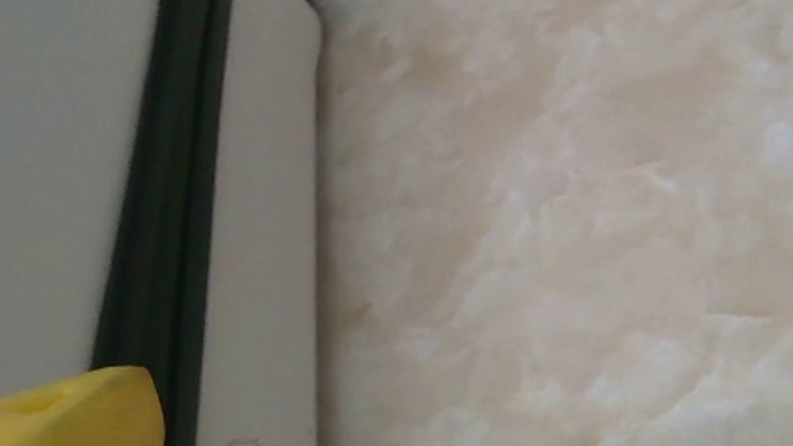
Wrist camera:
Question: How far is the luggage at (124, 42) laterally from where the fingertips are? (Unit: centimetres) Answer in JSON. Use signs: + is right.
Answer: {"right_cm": -13.4}

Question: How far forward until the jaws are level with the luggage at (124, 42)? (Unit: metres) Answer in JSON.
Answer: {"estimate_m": 0.171}

